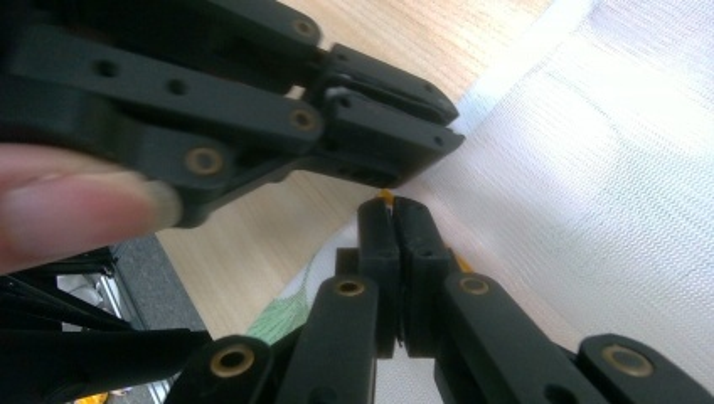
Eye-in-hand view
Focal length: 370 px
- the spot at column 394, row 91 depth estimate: 8.3 centimetres.
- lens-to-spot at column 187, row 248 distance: 16.2 centimetres.
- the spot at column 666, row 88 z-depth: 9.3 centimetres.
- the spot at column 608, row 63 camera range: 9.9 centimetres.
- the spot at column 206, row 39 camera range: 7.3 centimetres.
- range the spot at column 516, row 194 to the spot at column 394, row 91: 5.0 centimetres.
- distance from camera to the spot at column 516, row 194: 10.7 centimetres.
